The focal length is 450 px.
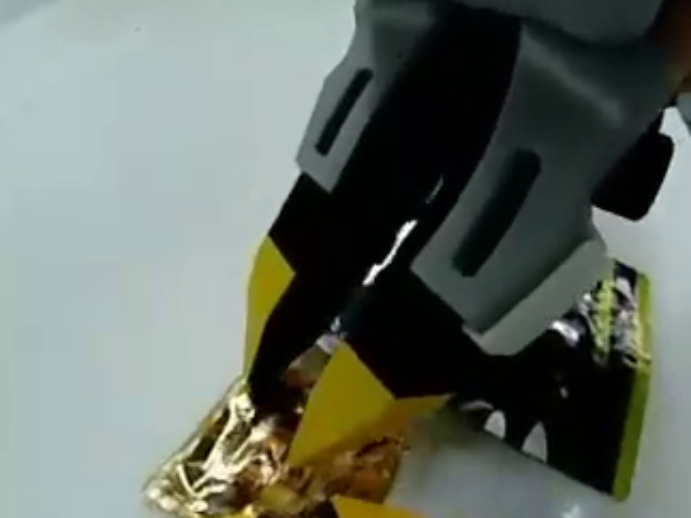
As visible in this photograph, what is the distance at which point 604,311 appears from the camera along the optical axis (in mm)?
176

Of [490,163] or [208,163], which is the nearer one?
[490,163]

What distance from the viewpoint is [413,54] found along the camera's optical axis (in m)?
0.105

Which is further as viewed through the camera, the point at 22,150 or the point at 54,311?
the point at 22,150

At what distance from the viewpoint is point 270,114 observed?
28.2cm

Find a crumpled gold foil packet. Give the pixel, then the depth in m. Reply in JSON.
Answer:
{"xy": [221, 465], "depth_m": 0.124}

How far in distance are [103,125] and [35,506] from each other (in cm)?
25.6

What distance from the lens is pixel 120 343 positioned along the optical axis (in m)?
0.154

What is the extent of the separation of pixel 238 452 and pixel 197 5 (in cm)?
59.3

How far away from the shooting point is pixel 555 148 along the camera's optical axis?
0.072 metres

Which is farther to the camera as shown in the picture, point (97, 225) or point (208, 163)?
point (208, 163)

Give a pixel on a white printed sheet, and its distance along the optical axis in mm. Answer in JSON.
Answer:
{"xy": [493, 510], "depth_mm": 120}

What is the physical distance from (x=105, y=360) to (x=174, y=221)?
3.13 inches

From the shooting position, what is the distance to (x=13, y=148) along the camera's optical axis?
26.1 centimetres

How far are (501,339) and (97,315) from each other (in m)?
0.152

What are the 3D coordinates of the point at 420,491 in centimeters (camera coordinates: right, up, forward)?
(2.5, -6.9, 12.4)

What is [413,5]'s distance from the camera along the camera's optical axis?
10.2cm

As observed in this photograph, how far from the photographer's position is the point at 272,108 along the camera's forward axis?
0.289m

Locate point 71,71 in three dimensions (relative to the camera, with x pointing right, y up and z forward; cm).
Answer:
(-26.2, 19.6, 36.6)
